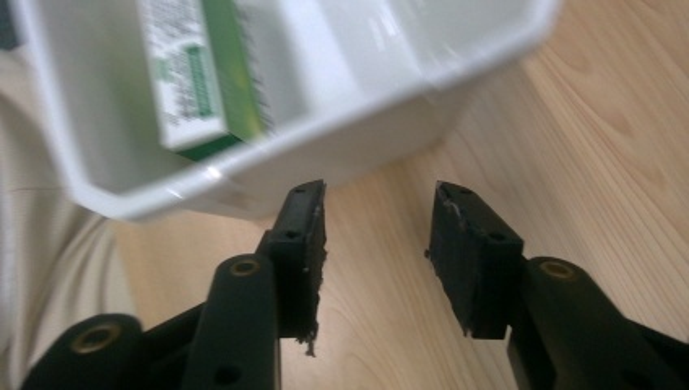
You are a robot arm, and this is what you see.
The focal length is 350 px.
Prompt: Tell me the distance between the camera and the box near (202,73). (in cm) Answer in JSON.
Response: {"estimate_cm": 15.3}

Prompt: Please give distance of the point at (423,249) from the bin near (342,122). (in cm) Answer in JSON.
Response: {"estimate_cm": 13.0}

Prompt: Which is farther from the spot the photo was taken from, the point at (338,184) or the bin near (342,122)? Answer in JSON.
Response: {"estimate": "point at (338,184)"}

Prompt: Length of the straight line joining the box near (202,73) and the point at (397,210) in cm? Answer in JSON.
Response: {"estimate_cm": 14.2}

Prompt: Would you say the point at (397,210) sits under 20 cm away from the camera? Answer in JSON.
Response: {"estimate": false}

Prompt: Which of the point at (537,268) or the point at (106,296) is the shorter distance from the camera? Answer in JSON.
Response: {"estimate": "point at (537,268)"}

